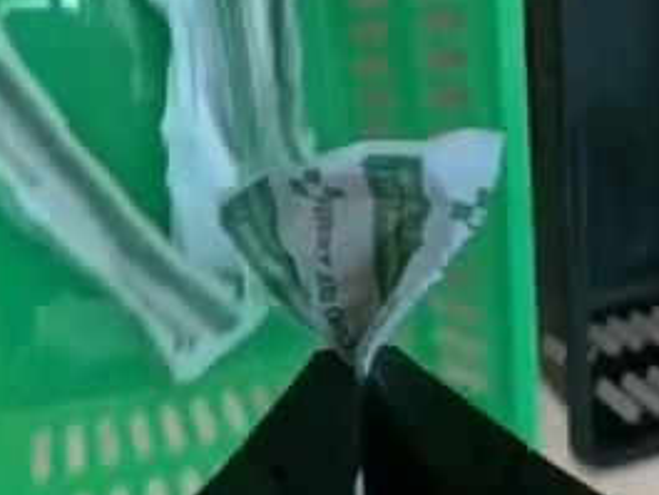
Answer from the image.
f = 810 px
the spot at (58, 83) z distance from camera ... 16.8 centimeters
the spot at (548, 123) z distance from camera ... 15.4 centimeters
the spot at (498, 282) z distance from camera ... 15.2 centimeters
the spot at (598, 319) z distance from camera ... 22.4 centimeters
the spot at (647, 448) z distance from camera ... 19.6 centimeters
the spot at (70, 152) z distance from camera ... 16.7 centimeters
